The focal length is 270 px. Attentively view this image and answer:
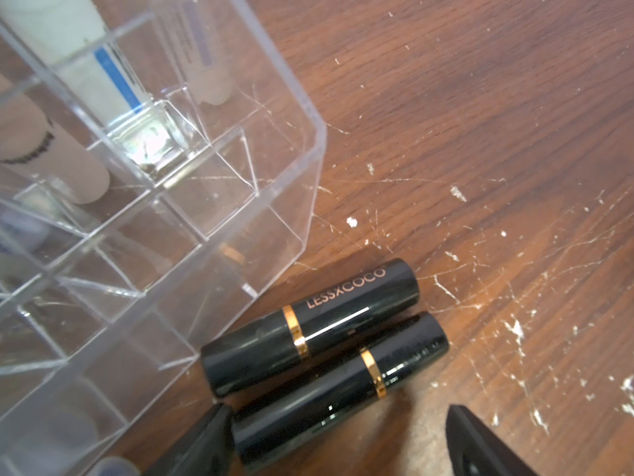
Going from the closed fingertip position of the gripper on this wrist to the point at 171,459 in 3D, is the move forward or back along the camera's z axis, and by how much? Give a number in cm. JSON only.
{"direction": "back", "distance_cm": 2.5}

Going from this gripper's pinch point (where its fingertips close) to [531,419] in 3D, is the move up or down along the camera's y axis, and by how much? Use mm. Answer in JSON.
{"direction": "down", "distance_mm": 19}

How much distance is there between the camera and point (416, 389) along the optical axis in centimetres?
10.7

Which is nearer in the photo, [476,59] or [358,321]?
[358,321]

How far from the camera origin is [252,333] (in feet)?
0.298

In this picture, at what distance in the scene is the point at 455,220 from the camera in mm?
132

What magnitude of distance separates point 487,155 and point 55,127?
0.601 ft

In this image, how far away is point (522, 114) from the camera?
0.517ft

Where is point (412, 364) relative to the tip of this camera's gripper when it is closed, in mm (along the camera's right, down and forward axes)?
(28, -14, 2)

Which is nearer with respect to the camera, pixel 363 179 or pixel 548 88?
pixel 363 179

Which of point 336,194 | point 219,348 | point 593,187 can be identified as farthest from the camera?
point 593,187

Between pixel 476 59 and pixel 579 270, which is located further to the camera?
pixel 476 59

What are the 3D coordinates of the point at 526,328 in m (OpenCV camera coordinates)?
(0.102, 0.041, 0.120)

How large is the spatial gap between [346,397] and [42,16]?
124 millimetres

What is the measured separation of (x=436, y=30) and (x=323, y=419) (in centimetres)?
20.5

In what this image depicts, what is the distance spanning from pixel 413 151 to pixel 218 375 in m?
0.130

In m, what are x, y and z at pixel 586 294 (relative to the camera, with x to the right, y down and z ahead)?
(0.143, 0.028, 0.129)

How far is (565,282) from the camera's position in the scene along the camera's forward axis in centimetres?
13.0

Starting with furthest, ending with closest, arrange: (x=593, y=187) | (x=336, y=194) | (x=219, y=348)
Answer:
(x=593, y=187) → (x=336, y=194) → (x=219, y=348)

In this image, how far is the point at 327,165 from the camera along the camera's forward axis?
5.21 inches

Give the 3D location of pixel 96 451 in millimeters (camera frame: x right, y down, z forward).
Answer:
(-73, 66, 89)

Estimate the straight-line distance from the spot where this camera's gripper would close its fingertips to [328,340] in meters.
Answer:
0.023

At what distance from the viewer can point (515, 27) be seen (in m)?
0.177

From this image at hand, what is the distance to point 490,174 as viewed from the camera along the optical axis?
5.62 inches

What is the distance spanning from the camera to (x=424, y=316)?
10.1cm

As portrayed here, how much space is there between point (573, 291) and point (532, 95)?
4.48 inches

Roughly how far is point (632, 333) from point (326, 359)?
0.166 metres
